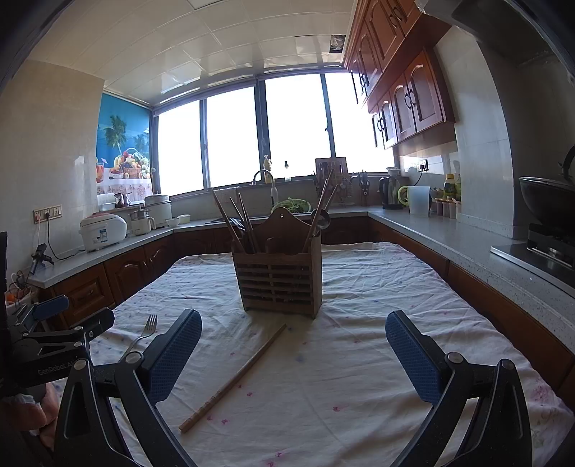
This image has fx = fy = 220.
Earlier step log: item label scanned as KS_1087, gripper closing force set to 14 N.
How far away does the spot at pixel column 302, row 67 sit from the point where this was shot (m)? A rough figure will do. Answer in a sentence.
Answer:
The distance between the lens and the spot at pixel column 302, row 67 is 1.7m.
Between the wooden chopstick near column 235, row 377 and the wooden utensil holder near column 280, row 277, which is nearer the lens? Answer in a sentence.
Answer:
From the camera's viewpoint, the closer of the wooden utensil holder near column 280, row 277 and the wooden chopstick near column 235, row 377 is the wooden chopstick.
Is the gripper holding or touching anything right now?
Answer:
Nothing, it's empty
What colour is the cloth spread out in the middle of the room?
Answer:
White
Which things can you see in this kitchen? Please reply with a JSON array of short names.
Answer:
["cloth-covered table", "utensil holder", "chopsticks", "fork", "rice cooker", "wok", "stove", "wooden cabinets", "windows", "faucet", "countertop", "power outlet"]
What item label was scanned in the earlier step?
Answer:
The item label scanned earlier was KS_1087.
